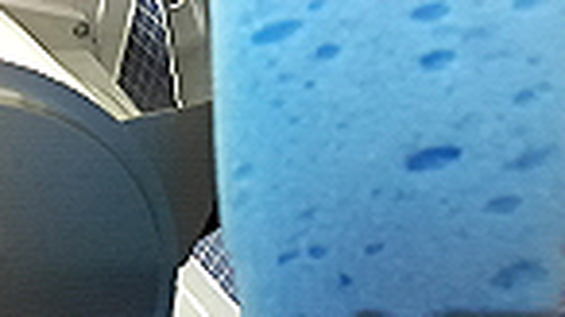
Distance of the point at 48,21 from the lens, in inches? ~31.5 in
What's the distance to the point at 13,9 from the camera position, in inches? ~29.2 in
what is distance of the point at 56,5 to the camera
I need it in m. ~0.818 m
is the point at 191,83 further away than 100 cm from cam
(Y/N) N
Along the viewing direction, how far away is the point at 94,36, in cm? ~89.8 cm
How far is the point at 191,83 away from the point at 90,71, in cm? ~41.4 cm
